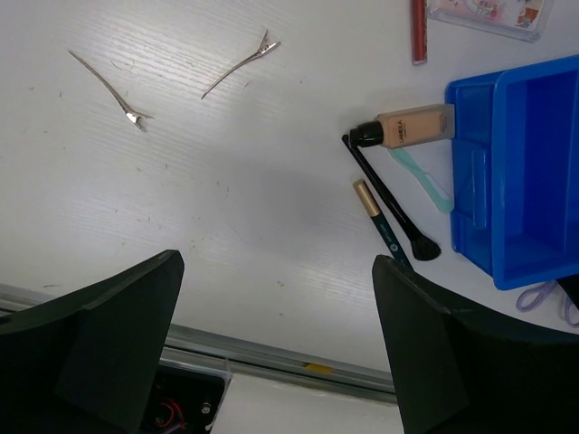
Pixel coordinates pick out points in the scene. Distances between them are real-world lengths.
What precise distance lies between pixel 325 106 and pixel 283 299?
214 mm

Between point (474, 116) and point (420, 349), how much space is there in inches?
10.98

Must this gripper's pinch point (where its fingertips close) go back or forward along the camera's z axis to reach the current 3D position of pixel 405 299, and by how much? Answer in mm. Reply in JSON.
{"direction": "back", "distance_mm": 41}

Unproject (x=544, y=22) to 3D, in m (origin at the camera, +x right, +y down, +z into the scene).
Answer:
(0.247, -0.192, 0.341)

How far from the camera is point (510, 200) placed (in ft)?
1.288

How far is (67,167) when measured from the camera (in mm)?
333

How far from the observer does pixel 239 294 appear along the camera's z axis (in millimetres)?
396

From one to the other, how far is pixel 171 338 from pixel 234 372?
8.5 centimetres

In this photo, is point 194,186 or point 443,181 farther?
point 443,181

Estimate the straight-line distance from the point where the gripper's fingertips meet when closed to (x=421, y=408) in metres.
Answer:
0.076

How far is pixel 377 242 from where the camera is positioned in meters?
0.396

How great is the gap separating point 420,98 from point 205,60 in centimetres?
20.9

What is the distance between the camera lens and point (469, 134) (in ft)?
1.064

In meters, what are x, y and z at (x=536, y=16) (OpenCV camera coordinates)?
(0.237, -0.196, 0.339)

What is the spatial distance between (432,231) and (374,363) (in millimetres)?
185

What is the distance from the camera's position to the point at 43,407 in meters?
0.070

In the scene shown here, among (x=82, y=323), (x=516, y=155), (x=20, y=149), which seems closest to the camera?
(x=82, y=323)

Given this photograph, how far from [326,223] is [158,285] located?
0.270m

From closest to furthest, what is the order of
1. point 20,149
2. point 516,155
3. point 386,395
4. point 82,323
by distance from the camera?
point 82,323 < point 20,149 < point 516,155 < point 386,395

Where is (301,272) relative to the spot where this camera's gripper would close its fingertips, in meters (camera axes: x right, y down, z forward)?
(0.020, 0.042, 0.247)

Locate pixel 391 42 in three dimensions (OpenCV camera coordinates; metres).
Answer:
(0.096, -0.167, 0.331)

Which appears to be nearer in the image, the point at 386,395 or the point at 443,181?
the point at 443,181

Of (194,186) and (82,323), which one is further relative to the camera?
(194,186)

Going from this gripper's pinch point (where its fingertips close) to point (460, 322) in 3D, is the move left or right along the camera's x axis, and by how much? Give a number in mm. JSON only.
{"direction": "right", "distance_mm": 43}

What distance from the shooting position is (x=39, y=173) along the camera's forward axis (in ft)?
1.087

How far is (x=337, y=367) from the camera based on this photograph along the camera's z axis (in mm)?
447

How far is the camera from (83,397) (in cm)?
8.2
